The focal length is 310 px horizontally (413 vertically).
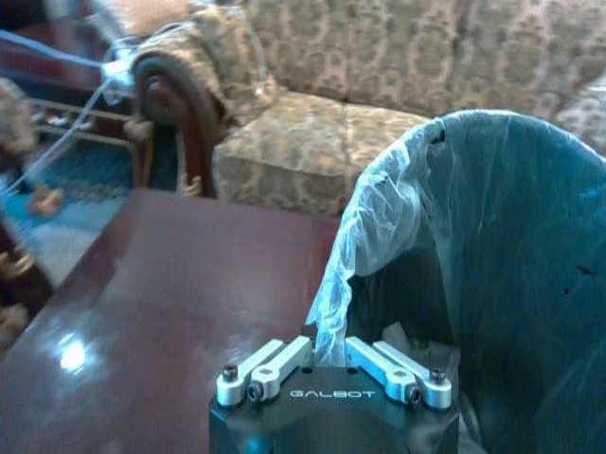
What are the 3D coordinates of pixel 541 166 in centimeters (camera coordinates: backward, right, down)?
(-21.7, 16.7, -3.3)

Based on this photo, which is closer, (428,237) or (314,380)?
(314,380)

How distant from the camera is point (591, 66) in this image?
1491 mm

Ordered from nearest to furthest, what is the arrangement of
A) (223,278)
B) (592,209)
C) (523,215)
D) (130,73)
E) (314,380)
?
1. (314,380)
2. (592,209)
3. (523,215)
4. (223,278)
5. (130,73)

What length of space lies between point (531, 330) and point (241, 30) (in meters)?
1.333

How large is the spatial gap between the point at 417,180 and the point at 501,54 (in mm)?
1667

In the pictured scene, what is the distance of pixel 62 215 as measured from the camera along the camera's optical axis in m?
1.479

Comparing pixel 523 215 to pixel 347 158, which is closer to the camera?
pixel 523 215

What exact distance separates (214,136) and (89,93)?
20.78 inches

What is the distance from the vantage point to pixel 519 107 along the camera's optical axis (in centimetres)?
154.7

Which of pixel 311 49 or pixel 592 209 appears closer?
pixel 592 209

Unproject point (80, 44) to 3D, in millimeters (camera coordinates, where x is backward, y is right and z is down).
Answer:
(-1467, -1088, -666)

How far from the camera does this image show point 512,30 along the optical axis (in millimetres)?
1464

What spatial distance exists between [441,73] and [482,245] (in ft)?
5.073

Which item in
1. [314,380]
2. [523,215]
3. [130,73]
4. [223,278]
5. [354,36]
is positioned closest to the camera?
[314,380]

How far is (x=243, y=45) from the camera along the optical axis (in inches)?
50.38

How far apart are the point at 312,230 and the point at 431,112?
112.3 centimetres

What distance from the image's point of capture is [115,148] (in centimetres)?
135.4

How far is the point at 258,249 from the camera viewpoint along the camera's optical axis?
0.731 m

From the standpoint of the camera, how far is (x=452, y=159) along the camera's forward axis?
230 mm

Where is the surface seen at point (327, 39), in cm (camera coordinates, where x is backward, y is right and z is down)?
(-153.9, 10.3, -71.8)

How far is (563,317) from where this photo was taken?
9.04 inches

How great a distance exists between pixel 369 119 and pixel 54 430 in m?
1.363
